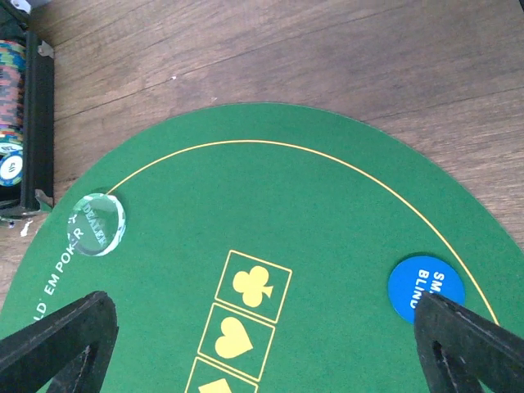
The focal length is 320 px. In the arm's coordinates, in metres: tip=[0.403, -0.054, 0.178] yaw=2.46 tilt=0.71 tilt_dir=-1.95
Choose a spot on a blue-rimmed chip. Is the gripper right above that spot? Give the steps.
Blue-rimmed chip: at (11, 164)
Going straight down, the gripper lands at: (316, 288)
Gap right in the picture: about -0.307 m
Gap up in the picture: about 0.119 m
Picture right, in the arm's axes = (cos(yaw), sin(yaw)) = (cos(2.46), sin(2.46)) = (-0.777, 0.630)
Picture up, in the arm's axes = (-sin(yaw), cos(yaw)) = (-0.630, -0.777)
Move = gap right * picture right + gap up * picture up = -0.307 * (-0.777, 0.630) + 0.119 * (-0.630, -0.777) = (0.164, -0.286) m
New position = tip + move = (0.403, -0.054) + (0.164, -0.286) = (0.567, -0.340) m
Distance to move = sqrt(0.164^2 + (-0.286)^2) = 0.330 m
Lined up (within 0.02 m)? 0.330 >= 0.02, so no
